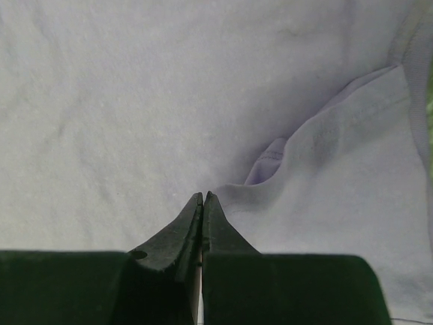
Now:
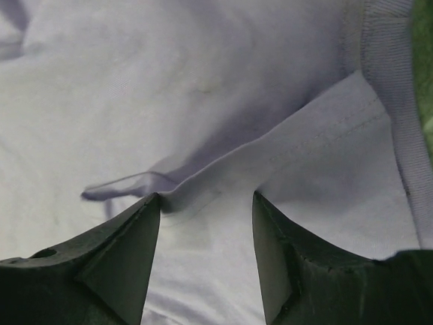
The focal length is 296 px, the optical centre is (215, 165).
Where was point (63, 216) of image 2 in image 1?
[72, 127]
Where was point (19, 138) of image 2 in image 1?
[67, 24]
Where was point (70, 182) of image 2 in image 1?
[105, 89]
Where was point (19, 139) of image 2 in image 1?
[67, 25]
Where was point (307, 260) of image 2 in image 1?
on the gripper
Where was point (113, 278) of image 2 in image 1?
on the gripper
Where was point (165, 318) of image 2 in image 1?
hidden
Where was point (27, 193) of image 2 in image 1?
[38, 90]
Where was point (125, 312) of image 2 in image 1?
on the gripper
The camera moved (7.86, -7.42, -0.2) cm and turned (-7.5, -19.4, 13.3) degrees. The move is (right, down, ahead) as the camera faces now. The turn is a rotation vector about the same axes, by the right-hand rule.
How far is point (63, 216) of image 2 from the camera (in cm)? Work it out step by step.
Same point in image 1: (72, 127)
Lens distortion: small
With the camera's turn undone = (72, 127) rotated by (7.5, 19.4, -13.3) degrees = (171, 113)
Shift in x = 171 - 63 = 108 px
Pixels from centre = 171 - 215 = -44 px
Depth = (focal length × move right - pixels from centre × move ahead) / shift = (296 × 7.86 - (-44) × (-0.2)) / 108 = (2326.56 - 8.8) / 108 = 2317.76 / 108 = 21.5 cm
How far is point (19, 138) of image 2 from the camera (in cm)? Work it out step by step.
Same point in image 1: (67, 24)
Lens distortion: small
With the camera's turn undone = (67, 24) rotated by (7.5, 19.4, -13.3) degrees = (142, 19)
Shift in x = 142 - 19 = 123 px
Pixels from centre = 142 - 215 = -73 px
Depth = (focal length × move right - pixels from centre × move ahead) / shift = (296 × 7.86 - (-73) × (-0.2)) / 123 = (2326.56 - 14.6) / 123 = 2311.96 / 123 = 18.8 cm
